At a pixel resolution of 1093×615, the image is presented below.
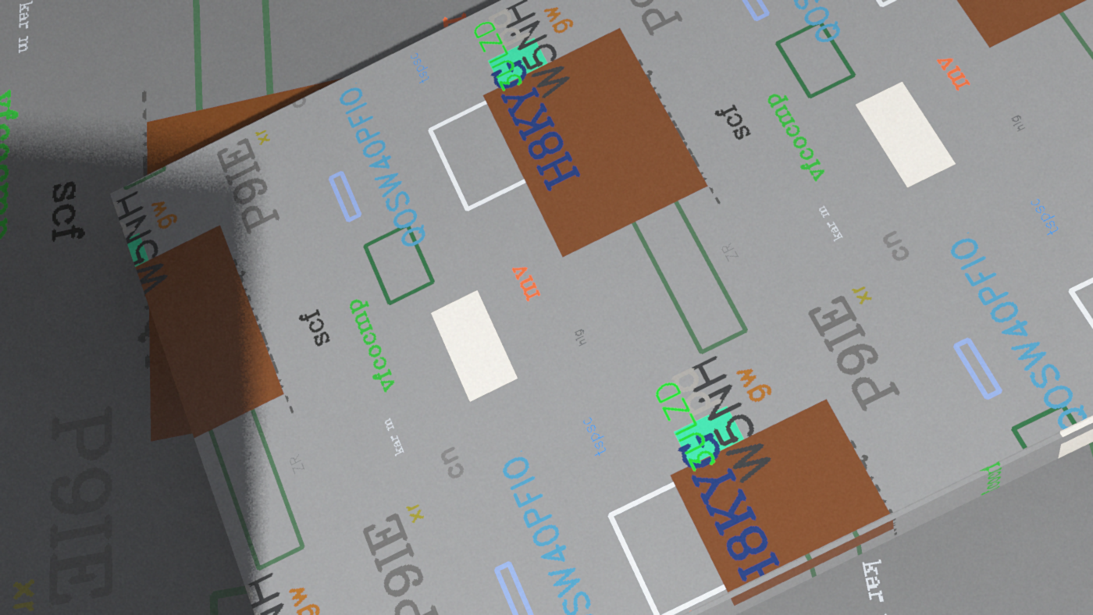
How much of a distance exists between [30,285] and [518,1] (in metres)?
0.141

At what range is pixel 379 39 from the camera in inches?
16.43

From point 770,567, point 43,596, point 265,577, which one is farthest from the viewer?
point 43,596

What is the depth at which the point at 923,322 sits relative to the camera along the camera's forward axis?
0.341 metres

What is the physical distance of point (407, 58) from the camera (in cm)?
39.5

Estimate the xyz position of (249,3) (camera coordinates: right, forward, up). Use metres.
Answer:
(-0.078, 0.431, 0.080)

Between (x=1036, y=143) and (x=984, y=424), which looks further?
(x=1036, y=143)

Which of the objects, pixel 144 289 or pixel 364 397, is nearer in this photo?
pixel 364 397

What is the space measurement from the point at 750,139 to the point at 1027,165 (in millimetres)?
60

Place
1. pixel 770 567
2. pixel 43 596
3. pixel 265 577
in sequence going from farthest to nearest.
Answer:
pixel 43 596 → pixel 265 577 → pixel 770 567

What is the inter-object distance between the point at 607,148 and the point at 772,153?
3.7 cm

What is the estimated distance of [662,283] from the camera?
1.171ft

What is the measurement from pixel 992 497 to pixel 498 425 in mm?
104

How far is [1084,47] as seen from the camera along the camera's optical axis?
35.8cm

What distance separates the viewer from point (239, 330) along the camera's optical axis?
37.5 cm

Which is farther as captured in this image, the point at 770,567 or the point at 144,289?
the point at 144,289

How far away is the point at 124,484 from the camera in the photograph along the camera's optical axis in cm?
38.2

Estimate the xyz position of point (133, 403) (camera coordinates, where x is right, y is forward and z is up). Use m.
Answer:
(-0.098, 0.390, -0.023)

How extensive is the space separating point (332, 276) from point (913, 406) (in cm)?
13.3

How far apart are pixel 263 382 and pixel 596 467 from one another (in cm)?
8.0

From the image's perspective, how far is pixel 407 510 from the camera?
34.9 cm

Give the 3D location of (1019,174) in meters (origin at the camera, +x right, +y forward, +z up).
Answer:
(0.100, 0.349, 0.028)

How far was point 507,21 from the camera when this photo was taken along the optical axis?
39.3 cm
